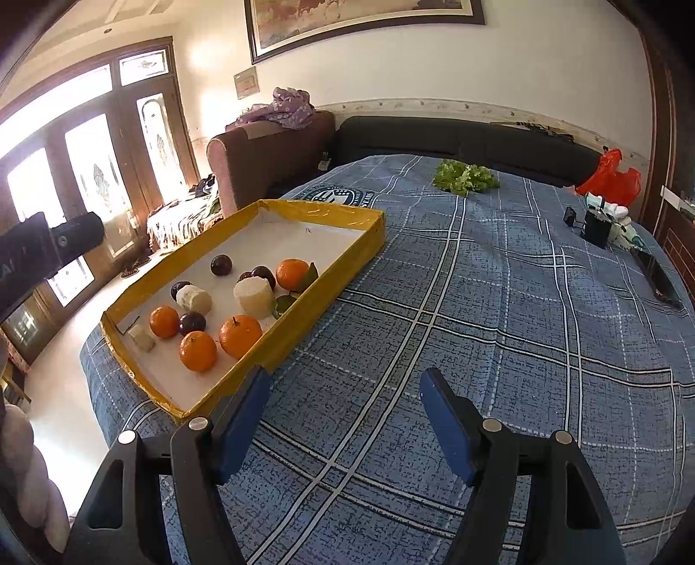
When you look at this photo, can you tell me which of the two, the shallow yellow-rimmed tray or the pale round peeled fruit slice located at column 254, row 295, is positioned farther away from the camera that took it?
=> The shallow yellow-rimmed tray
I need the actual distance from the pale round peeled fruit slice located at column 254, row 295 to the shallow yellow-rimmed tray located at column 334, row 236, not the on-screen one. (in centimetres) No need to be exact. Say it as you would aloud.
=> Seventeen centimetres
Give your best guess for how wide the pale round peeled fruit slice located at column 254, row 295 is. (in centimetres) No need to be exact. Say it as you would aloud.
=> Three centimetres
